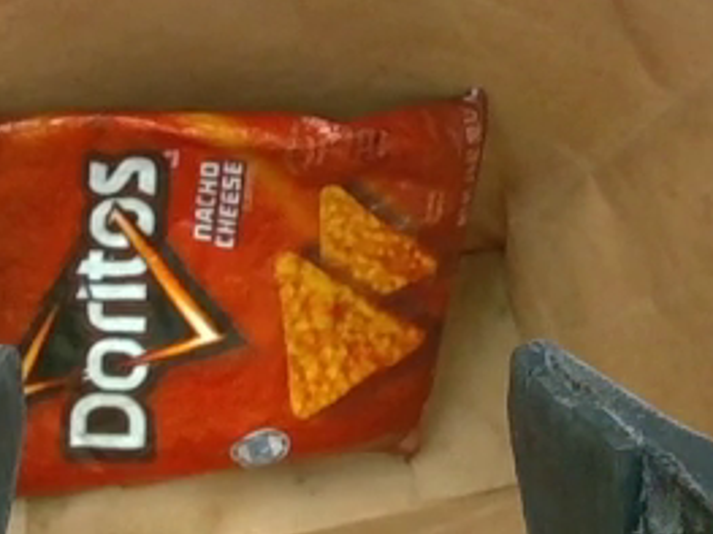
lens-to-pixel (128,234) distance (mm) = 383
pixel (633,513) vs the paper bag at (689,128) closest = pixel (633,513)
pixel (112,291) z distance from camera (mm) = 392
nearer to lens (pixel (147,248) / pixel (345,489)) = pixel (147,248)
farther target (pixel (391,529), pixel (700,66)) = pixel (391,529)
